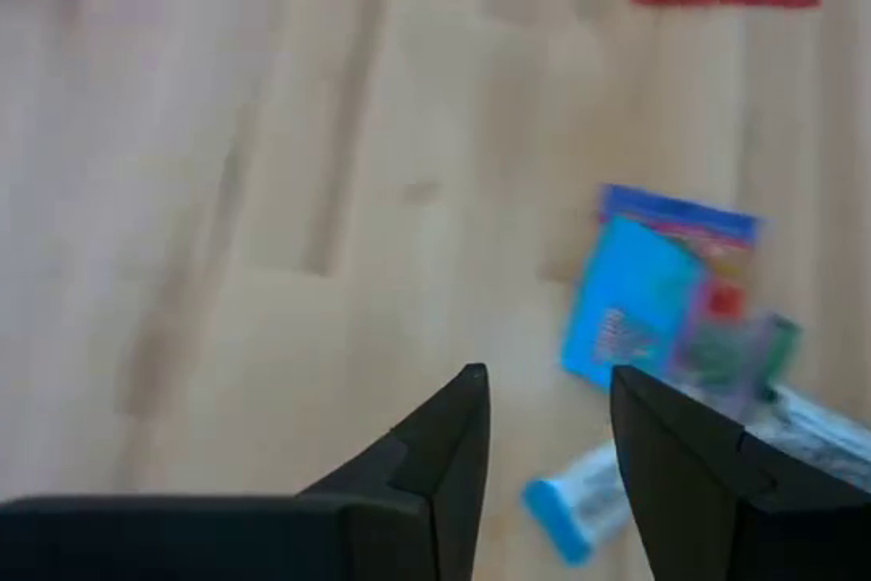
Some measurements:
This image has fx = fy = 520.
Does the direction the gripper faces take it within 3 cm of the blue packet seen at [654, 299]?
(a) No (b) Yes
a
Project the fingertip-to-blue packet seen at [654, 299] vector onto the approach axis: how long is it?
(a) 5.5 cm (b) 37.4 cm (c) 19.7 cm (d) 10.4 cm
d
